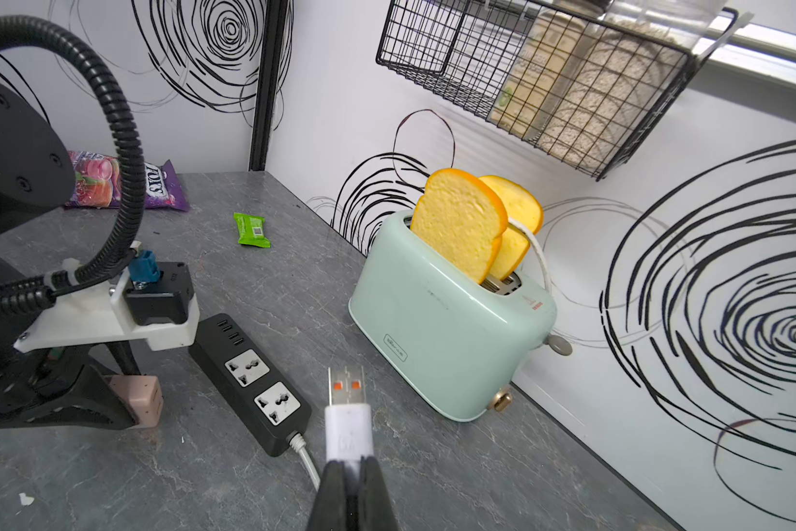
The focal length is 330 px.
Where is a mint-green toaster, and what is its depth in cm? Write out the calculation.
Location: (454, 332)
Edge pixels: (360, 276), (520, 365)
Size in the image = √((520 − 360)² + (365 − 276)²) = 183 px
Actual size ≈ 21.3 cm
Distance = focal length × actual size / size in the image = 330 × 21.3 / 183 = 38.4 cm
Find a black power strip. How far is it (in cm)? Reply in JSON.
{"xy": [274, 410], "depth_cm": 31.6}
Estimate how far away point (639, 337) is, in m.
0.42
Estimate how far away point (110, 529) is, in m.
0.24
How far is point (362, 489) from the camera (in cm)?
8.0
